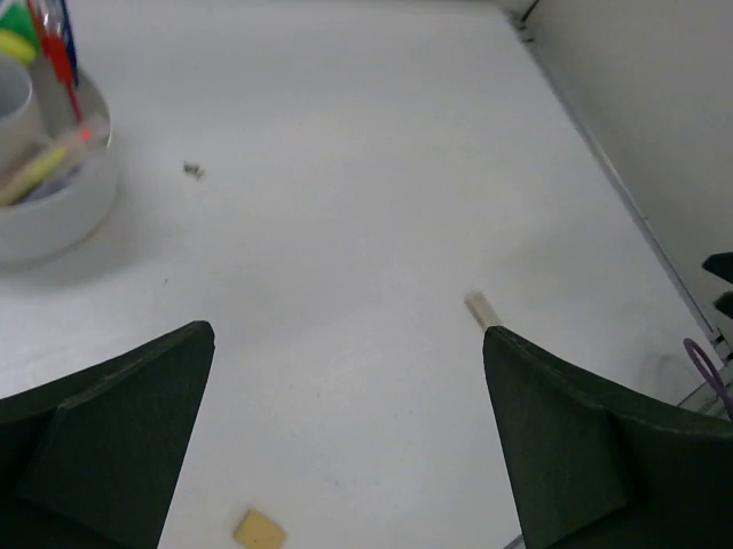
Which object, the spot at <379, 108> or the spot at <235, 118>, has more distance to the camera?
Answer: the spot at <379, 108>
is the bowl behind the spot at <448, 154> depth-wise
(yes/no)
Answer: no
